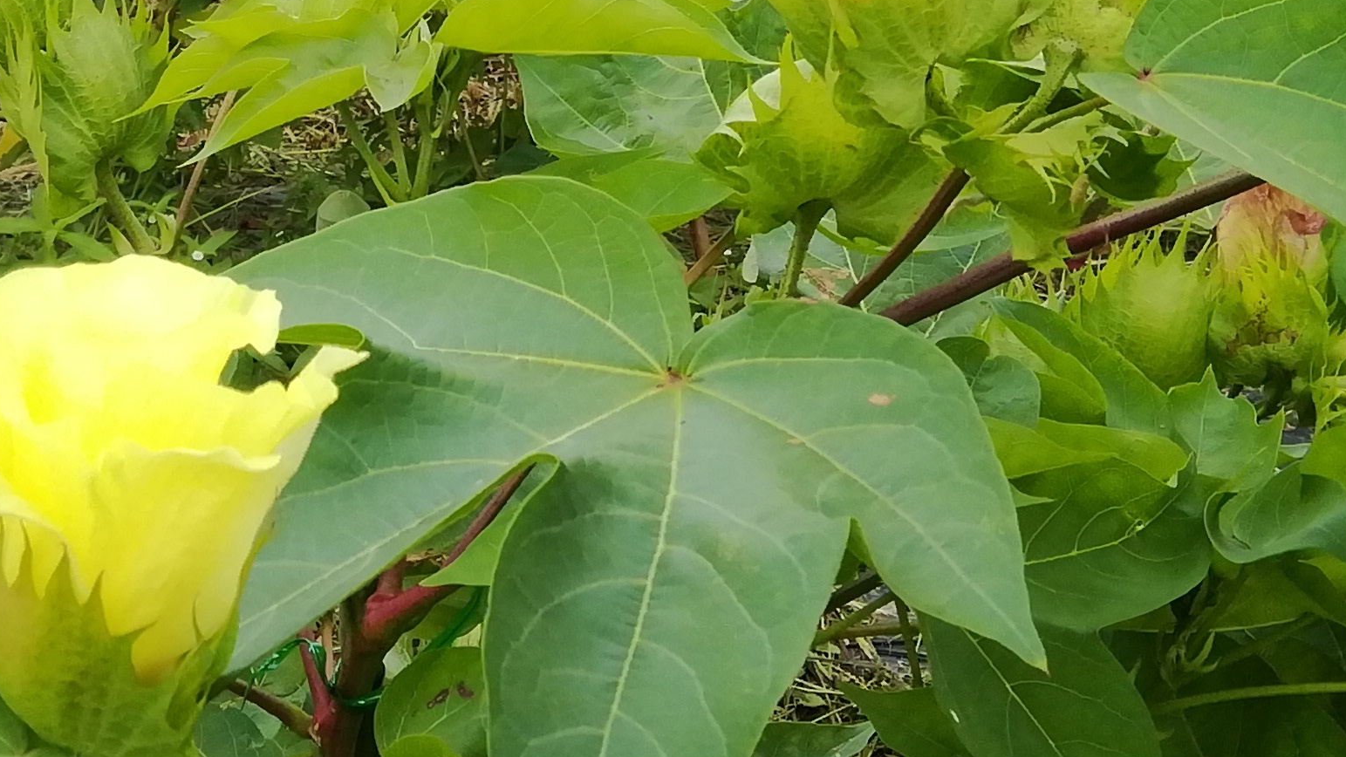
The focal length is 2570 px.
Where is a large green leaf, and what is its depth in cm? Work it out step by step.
Location: (625, 505)
Edge pixels: (283, 248), (1026, 650)
Span in the image = √((1026 - 283)² + (650 - 248)²) = 845 px
Actual span ≈ 13.2 cm
Depth = focal length · actual span / span in the image = 2570 · 13.2 / 845 = 40.1 cm
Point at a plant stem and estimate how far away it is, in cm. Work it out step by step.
Location: (1072, 248)
Edge pixels: (886, 317), (1260, 178)
Span in the image = √((1260 - 886)² + (317 - 178)²) = 399 px
Actual span ≈ 7.4 cm
Depth = focal length · actual span / span in the image = 2570 · 7.4 / 399 = 47.7 cm
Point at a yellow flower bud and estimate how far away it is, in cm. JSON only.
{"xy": [104, 491], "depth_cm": 35.4}
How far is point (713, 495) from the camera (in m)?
0.403
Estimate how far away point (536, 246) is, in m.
0.432
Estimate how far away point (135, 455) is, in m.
0.352
